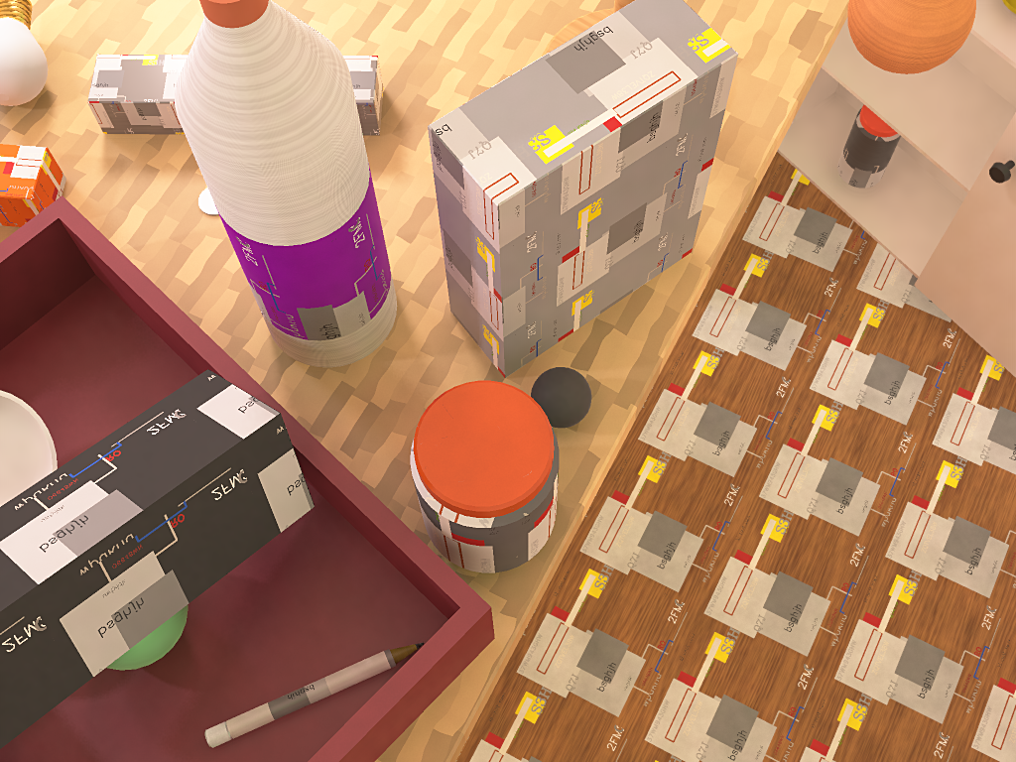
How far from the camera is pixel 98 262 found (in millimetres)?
773

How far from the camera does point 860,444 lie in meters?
1.78

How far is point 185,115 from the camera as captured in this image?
23.44 inches

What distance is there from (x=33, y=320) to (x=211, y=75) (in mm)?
320

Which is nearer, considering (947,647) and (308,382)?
(308,382)

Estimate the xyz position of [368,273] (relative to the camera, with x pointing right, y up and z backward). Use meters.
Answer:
(-0.083, 0.064, -0.729)

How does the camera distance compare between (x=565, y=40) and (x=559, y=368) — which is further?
(x=565, y=40)

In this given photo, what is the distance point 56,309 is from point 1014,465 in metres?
1.41

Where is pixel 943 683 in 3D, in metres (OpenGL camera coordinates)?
(0.584, -0.405, -1.640)

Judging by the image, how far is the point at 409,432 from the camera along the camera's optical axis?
2.567ft

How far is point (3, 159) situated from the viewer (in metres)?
0.83

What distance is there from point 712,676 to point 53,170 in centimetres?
113.7

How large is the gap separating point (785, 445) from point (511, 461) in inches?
47.44

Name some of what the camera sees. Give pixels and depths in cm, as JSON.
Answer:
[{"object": "pen", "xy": [307, 695], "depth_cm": 70.1}, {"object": "jar", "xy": [486, 475], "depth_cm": 64.7}]

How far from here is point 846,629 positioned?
1.67 metres

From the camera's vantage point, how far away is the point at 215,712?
70.8cm

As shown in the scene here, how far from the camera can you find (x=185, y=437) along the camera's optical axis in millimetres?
647

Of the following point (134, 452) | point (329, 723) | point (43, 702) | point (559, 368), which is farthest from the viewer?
point (559, 368)
